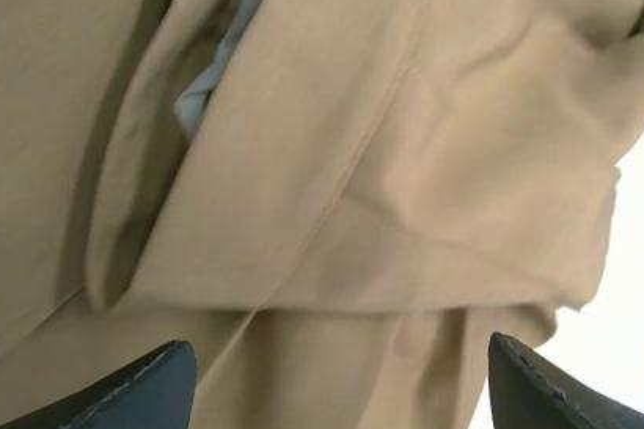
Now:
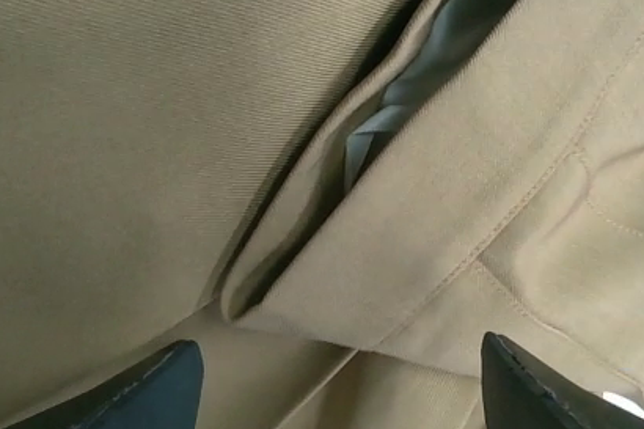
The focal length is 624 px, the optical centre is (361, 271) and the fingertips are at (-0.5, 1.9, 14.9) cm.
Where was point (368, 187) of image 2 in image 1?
[202, 148]
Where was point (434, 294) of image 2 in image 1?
[309, 239]
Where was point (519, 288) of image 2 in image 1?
[396, 214]
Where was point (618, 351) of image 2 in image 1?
[523, 257]
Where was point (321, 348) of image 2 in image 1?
[215, 316]
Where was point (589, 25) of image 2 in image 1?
out of view
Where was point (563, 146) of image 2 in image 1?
[397, 64]
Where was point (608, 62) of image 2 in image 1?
out of view
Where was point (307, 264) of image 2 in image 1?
[166, 238]
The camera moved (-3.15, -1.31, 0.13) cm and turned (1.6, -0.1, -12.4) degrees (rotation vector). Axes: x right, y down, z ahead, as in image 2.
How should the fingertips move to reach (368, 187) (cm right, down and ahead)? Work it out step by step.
In image 1: (202, 148)
Lens distortion: small
With the camera's turn undone = (202, 148) rotated by (-1.6, 0.1, 12.4) degrees = (232, 135)
Shift in x = 232 − 368 = -136 px
Pixels from centre = 232 − 361 = -129 px
Depth = (focal length × move right − pixels from centre × move ahead) / shift = (624 × (-3.15) − (-129) × 0.13) / (-136) = (-1965.6 − (-16.77)) / (-136) = -1948.83 / (-136) = 14.3 cm
Right of the camera = (x − centre x) × depth / focal length = (368 − 361) × 14.3 / 624 = 0.2 cm
Down from the camera = (y − centre y) × depth / focal length = (187 − 271) × 14.3 / 624 = -1.9 cm
Offset = (right, down, depth) − fingertips = (0.2, -1.9, 14.3) − (-0.5, 1.9, 14.9) = (0.7, -3.8, -0.6) cm
Is that point where the fingertips would close? no
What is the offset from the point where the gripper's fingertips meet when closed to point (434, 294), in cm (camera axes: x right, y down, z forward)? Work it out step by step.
In image 1: (309, 239)
Lens distortion: small
With the camera's turn undone = (309, 239) rotated by (-1.6, 0.1, 12.4) degrees = (316, 246)
Shift in x = 316 − 434 = -118 px
Pixels from centre = 316 − 361 = -45 px
Depth = (focal length × move right − pixels from centre × move ahead) / shift = (624 × (-3.15) − (-45) × 0.13) / (-118) = (-1965.6 − (-5.85)) / (-118) = -1959.75 / (-118) = 16.6 cm
Right of the camera = (x − centre x) × depth / focal length = (434 − 361) × 16.6 / 624 = 1.9 cm
Down from the camera = (y − centre y) × depth / focal length = (294 − 271) × 16.6 / 624 = 0.6 cm
Offset = (right, down, depth) − fingertips = (1.9, 0.6, 16.6) − (-0.5, 1.9, 14.9) = (2.4, -1.3, 1.7) cm
Is that point where the fingertips would close? no
